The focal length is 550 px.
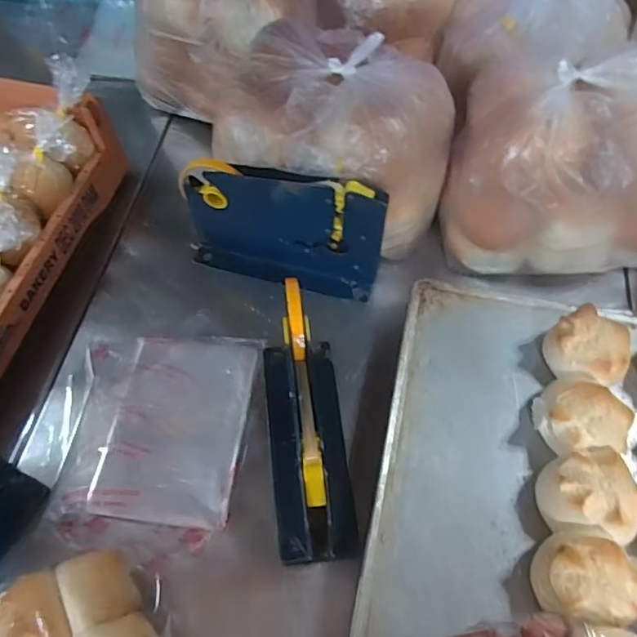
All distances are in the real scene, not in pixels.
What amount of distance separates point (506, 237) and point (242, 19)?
39.3 centimetres

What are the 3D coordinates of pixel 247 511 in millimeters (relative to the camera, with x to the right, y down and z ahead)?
(-66, 180, 513)

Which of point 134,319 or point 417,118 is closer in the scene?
point 417,118

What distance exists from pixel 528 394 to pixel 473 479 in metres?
0.103

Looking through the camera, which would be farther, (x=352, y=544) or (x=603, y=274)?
(x=603, y=274)

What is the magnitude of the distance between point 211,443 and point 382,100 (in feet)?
1.226

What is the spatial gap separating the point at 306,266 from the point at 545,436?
1.011 ft

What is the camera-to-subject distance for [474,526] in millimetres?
480

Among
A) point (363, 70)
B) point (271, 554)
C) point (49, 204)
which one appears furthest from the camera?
point (49, 204)

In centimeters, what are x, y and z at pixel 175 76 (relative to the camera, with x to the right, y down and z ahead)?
(-18.8, -31.7, 72.2)

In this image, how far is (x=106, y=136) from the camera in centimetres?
65.9

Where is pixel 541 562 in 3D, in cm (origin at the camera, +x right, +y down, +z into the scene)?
(17.9, 19.5, 44.1)

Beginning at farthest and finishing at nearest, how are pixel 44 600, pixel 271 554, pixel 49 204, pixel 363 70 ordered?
pixel 49 204
pixel 363 70
pixel 271 554
pixel 44 600

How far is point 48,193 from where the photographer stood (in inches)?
24.23

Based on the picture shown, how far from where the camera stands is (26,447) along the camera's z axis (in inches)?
21.49

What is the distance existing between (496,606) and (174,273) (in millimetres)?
503

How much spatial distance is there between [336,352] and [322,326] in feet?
0.116

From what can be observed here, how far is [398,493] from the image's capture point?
49.0cm

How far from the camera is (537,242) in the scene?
1.943 ft

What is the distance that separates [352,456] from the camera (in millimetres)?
538

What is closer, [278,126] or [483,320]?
[278,126]

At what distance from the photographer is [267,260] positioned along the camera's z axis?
0.643 metres

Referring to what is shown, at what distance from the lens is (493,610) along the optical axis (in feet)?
1.448
